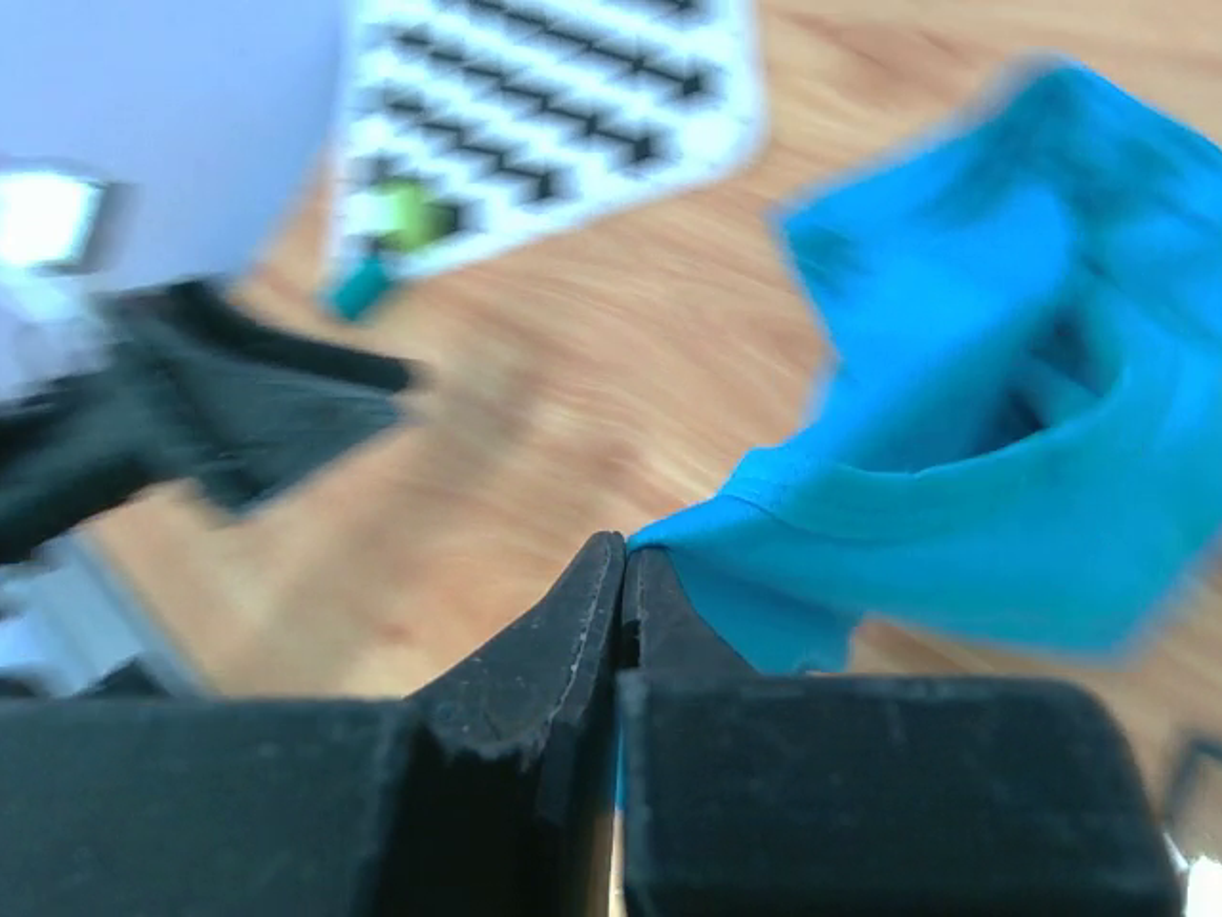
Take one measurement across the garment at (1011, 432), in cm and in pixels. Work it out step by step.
True size ≈ 26.3 cm
Edges: (784, 215), (1171, 585)
Apparent size = √((1171 − 784)² + (585 − 215)²) = 535 px
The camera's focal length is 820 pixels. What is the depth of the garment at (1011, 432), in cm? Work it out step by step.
Distance from the camera = focal length × true size ÷ apparent size = 820 × 26.3 ÷ 535 = 40.3 cm
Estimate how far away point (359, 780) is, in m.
0.033
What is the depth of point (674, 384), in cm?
46.6
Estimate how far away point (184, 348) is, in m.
0.318
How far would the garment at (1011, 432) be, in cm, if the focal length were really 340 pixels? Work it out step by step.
Distance from the camera = focal length × true size ÷ apparent size = 340 × 26.3 ÷ 535 = 16.7 cm
